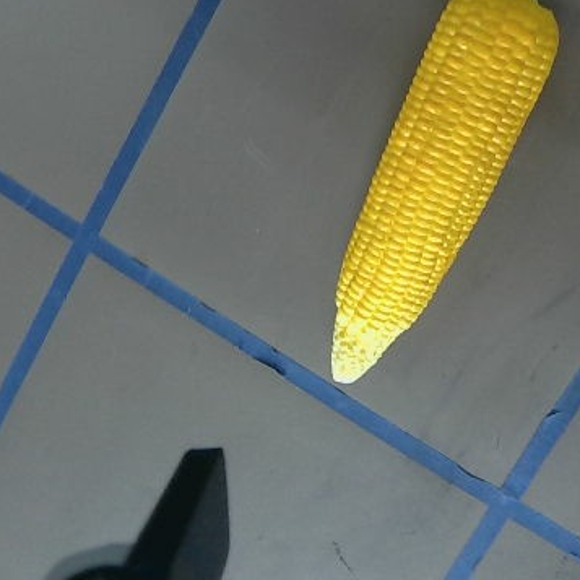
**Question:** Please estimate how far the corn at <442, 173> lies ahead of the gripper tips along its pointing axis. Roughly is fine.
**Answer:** Roughly 14 centimeters.

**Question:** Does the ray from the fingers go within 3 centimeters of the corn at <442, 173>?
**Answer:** No.

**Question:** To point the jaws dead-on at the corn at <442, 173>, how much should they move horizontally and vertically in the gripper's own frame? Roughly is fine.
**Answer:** 1 centimeter right, 5 centimeters up.

